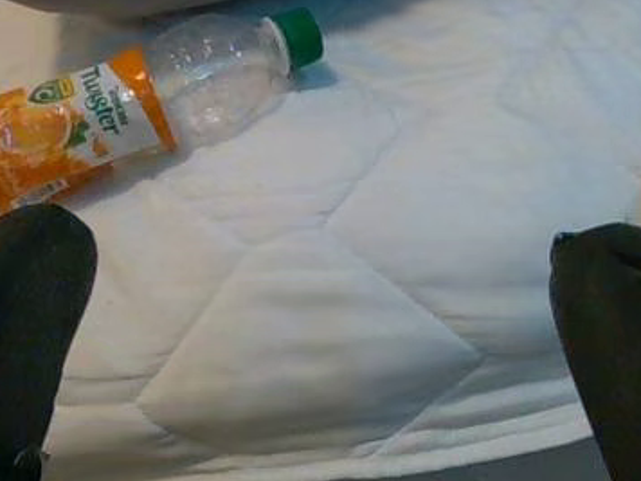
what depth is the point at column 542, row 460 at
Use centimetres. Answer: 36.3cm.
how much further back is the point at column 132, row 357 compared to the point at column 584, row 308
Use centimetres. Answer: 23.3cm.
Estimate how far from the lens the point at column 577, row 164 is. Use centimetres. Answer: 33.5cm.
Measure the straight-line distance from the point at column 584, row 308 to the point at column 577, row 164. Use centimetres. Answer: 25.7cm.
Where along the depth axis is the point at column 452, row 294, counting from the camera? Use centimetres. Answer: 32.4cm.
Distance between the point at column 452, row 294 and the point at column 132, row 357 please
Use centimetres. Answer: 14.4cm.
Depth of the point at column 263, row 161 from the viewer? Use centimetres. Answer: 35.9cm.
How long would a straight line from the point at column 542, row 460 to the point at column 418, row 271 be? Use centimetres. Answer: 11.6cm.
